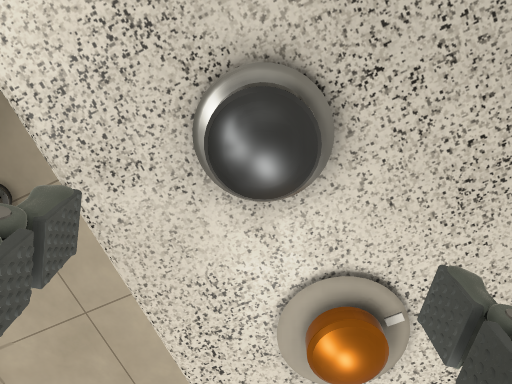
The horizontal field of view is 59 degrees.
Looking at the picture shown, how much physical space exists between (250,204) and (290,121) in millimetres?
91

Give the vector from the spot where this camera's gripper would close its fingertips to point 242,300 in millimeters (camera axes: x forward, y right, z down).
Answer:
(224, -12, 68)

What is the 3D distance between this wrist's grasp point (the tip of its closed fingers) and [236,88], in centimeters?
18.0

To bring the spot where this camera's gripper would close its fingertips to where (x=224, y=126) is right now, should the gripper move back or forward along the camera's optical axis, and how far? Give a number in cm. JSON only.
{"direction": "forward", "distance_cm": 12.8}

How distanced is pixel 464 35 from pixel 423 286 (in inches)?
7.53

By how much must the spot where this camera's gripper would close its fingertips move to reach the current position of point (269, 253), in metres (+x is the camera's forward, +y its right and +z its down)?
(0.208, 0.010, 0.027)

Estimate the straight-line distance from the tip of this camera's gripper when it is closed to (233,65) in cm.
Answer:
19.4

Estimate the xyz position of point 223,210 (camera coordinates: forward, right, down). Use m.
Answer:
(0.345, -0.025, 0.014)

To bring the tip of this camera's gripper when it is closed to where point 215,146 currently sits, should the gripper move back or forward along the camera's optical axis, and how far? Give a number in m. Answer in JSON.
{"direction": "forward", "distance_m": 0.134}

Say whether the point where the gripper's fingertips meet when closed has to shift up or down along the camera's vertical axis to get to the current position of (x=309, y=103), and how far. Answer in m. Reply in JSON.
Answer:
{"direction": "up", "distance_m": 0.081}

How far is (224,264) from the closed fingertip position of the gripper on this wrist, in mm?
217

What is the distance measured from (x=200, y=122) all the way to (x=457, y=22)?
0.598 ft

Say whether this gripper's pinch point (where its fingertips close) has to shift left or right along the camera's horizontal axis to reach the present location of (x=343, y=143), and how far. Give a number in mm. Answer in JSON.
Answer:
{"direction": "right", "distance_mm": 62}

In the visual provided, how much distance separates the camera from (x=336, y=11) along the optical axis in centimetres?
29.5

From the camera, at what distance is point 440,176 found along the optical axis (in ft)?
1.088

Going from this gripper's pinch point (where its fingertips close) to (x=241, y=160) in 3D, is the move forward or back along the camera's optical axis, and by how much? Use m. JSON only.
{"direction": "forward", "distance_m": 0.132}

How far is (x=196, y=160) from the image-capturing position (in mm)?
332

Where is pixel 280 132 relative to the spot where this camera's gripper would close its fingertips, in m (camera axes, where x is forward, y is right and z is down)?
(0.126, 0.014, -0.058)

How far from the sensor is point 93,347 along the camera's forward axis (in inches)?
56.56

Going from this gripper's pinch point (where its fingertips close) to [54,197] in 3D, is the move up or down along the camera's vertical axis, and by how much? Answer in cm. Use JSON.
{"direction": "up", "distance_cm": 2.0}
